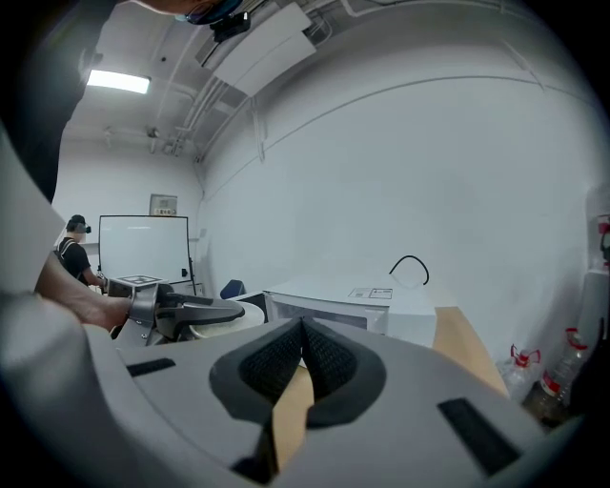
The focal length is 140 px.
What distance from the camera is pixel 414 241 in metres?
0.619

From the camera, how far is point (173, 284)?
1.404 meters

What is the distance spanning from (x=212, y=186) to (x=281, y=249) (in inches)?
69.00

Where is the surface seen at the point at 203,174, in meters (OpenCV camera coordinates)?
(-1.842, -1.271, 2.149)

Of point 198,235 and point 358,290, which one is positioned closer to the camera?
point 358,290

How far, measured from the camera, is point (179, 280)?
57.25 inches

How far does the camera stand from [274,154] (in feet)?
3.739

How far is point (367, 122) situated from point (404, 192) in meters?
0.510

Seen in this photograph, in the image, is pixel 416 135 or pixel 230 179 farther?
pixel 230 179

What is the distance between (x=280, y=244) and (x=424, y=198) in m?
0.981

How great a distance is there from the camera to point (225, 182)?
1.646m

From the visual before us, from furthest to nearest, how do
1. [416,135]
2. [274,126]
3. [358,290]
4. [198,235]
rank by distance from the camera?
1. [198,235]
2. [274,126]
3. [416,135]
4. [358,290]

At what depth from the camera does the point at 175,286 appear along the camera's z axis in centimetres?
143.2

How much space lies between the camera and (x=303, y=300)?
1.063 ft

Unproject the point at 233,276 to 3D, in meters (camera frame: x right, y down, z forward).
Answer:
(-0.855, 0.384, 1.591)

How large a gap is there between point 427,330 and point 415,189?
2.333 ft

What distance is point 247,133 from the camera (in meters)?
1.380
